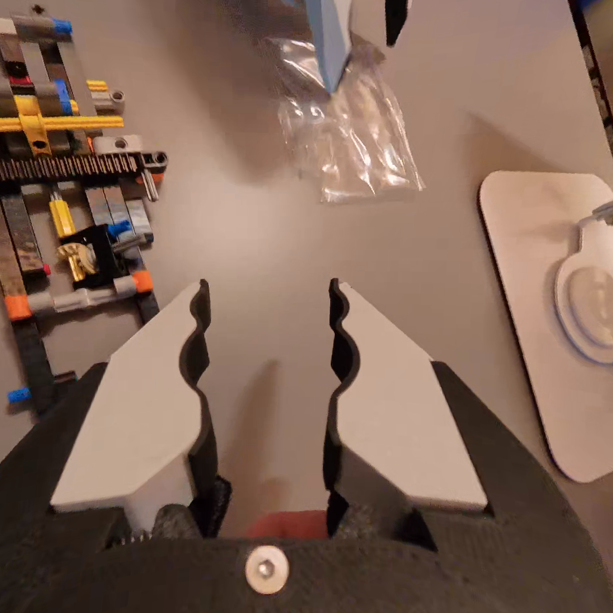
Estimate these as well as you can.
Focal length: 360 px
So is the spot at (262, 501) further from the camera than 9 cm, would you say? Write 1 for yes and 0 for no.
1
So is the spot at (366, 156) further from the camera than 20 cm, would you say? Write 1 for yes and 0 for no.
1
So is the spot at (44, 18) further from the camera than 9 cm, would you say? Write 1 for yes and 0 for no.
1
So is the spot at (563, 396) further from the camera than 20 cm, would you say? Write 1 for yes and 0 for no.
1
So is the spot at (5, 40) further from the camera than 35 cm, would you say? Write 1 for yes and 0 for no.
0
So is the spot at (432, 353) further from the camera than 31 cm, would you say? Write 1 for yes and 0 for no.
0
